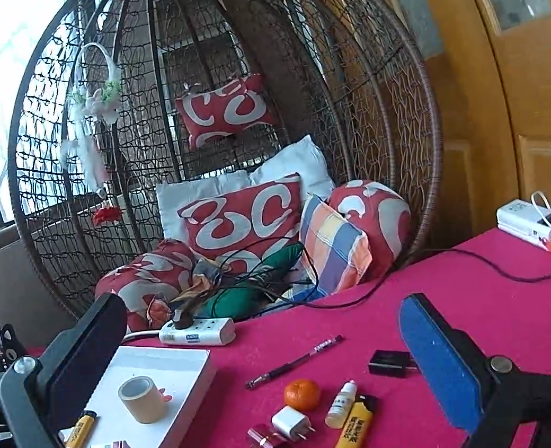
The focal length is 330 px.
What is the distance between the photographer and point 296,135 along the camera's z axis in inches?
42.53

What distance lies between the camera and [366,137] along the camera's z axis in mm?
855

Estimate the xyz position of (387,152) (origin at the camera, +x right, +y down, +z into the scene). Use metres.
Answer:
(0.284, -0.175, 0.779)

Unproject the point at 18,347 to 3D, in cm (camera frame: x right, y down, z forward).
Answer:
(-47.5, 24.5, 43.9)

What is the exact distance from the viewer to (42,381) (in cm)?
6.2

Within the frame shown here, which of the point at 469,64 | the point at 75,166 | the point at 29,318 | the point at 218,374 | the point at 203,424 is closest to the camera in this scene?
the point at 203,424

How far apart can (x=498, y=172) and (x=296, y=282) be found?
0.481m

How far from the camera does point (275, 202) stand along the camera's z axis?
961 millimetres

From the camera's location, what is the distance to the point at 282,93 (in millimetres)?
1050

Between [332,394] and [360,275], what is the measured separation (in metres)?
0.244

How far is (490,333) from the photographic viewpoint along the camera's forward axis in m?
0.320

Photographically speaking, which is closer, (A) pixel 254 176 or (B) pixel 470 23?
(B) pixel 470 23

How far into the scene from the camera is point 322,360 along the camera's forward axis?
401 millimetres

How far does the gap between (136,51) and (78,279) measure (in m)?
0.715

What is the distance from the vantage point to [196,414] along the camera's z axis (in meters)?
0.355

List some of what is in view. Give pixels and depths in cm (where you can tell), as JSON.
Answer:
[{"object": "pen", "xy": [294, 363], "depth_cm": 40.5}, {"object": "yellow lighter", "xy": [81, 424]}, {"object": "pink desk", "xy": [530, 344]}, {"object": "black charger block", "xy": [390, 363], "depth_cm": 33.1}, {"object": "white dropper bottle", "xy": [342, 404], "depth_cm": 29.9}, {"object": "white plug adapter", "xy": [292, 422], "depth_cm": 28.6}]

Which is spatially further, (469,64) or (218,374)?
(469,64)

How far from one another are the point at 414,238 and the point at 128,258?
755mm
